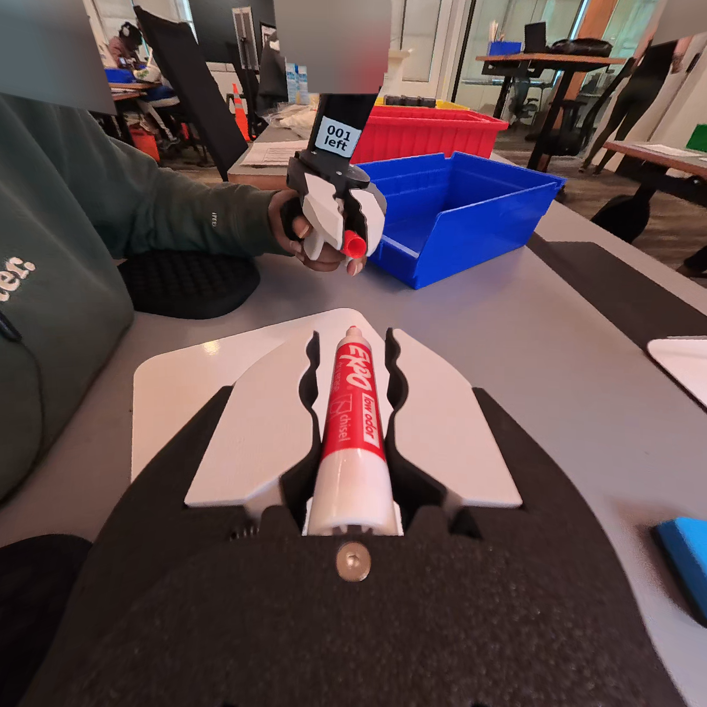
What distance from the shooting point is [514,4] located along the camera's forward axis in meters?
4.383

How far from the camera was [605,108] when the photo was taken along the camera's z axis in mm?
3856

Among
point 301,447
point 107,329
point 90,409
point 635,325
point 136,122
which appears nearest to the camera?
point 301,447

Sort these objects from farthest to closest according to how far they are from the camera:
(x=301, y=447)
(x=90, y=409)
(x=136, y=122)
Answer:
(x=136, y=122) > (x=90, y=409) > (x=301, y=447)

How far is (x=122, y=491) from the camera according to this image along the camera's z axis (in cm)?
19.8

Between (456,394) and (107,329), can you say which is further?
(107,329)

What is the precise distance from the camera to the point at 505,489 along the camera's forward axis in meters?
0.065

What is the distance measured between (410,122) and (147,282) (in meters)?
0.655

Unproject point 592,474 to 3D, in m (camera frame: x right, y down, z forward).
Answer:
(0.177, 0.089, 0.219)

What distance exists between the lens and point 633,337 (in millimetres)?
338

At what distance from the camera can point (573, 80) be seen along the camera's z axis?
284.2 cm

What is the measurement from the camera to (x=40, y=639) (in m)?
0.133

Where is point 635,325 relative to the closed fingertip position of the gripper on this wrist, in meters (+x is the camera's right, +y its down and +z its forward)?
(0.338, -0.025, 0.211)

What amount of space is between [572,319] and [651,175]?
200.9 centimetres

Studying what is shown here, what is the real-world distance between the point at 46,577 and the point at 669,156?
234.1 cm

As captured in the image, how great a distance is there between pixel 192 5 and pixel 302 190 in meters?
5.679

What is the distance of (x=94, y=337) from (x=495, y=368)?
0.381 m

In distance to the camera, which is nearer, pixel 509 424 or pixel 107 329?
pixel 509 424

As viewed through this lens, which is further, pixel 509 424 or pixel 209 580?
pixel 509 424

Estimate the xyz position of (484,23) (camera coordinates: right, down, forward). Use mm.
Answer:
(1987, -5012, 4503)

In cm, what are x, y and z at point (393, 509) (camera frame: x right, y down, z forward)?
(0.8, 3.3, 6.3)

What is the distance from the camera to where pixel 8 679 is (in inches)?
4.88

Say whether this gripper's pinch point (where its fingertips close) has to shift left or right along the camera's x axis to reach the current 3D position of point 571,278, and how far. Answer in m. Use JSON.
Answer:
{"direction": "right", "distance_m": 0.318}

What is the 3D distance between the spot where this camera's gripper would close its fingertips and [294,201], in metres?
0.183

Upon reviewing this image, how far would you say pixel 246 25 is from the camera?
208.0cm

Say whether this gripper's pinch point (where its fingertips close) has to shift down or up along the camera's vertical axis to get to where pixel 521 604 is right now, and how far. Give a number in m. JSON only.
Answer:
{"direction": "down", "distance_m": 0.046}

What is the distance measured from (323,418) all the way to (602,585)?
0.206 m
